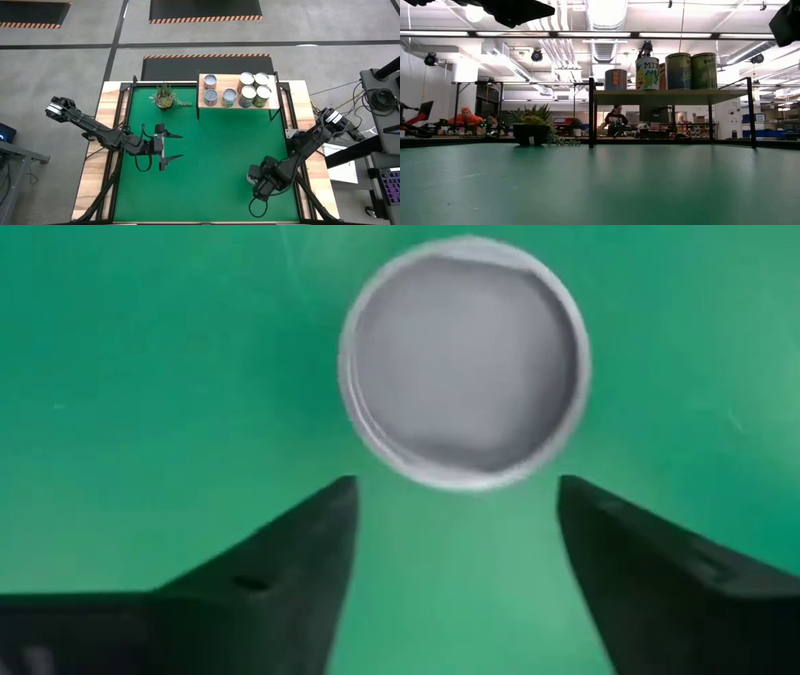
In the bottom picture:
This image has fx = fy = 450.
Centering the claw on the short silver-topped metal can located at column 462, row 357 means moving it 0.1 centimeters to the left and 2.9 centimeters up.
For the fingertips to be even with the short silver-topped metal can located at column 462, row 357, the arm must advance 2.5 centimeters.
